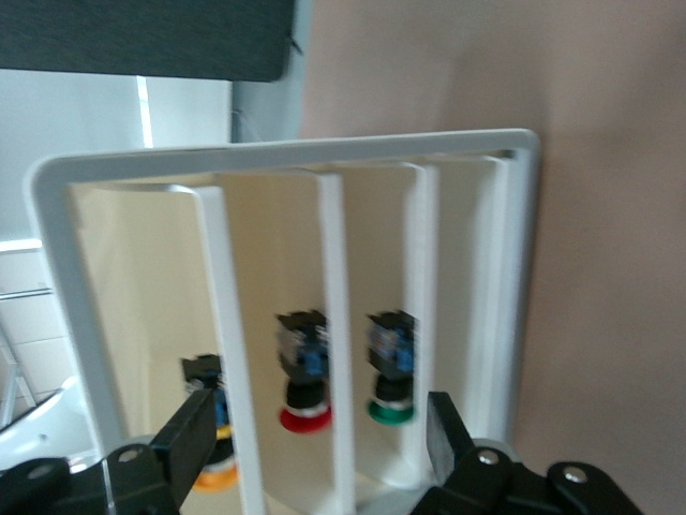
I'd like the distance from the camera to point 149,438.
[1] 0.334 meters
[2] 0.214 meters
2
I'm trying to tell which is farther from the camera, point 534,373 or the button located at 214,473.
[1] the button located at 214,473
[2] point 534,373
2
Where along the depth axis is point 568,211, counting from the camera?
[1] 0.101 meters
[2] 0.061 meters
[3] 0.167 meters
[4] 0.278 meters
4
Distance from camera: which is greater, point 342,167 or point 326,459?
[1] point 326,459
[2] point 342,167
1
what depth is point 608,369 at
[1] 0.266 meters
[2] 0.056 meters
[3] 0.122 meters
1
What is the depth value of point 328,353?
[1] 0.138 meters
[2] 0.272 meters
2
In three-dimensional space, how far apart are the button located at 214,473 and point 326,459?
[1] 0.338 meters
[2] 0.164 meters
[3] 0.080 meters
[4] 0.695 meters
3
